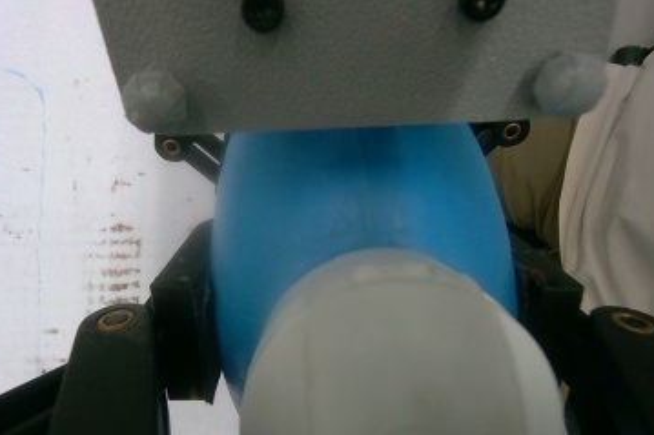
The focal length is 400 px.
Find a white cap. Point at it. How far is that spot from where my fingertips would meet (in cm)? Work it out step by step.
Where the fingertips would meet: at (342, 243), depth ≈ 11.4 cm
White cap: at (394, 355), depth ≈ 5.1 cm
Forward = object depth - fingertip depth = 5.1 - 11.4 = -6.3 cm
Right of the fingertips ≈ 0.1 cm
Down from the fingertips ≈ 1.0 cm
Straight-line distance = √(forward² + right² + down²) = √((-6.3)² + 0.1² + 1.0²) = 6.4 cm
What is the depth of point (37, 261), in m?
0.302
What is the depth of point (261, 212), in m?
0.075
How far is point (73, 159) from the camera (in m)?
0.304
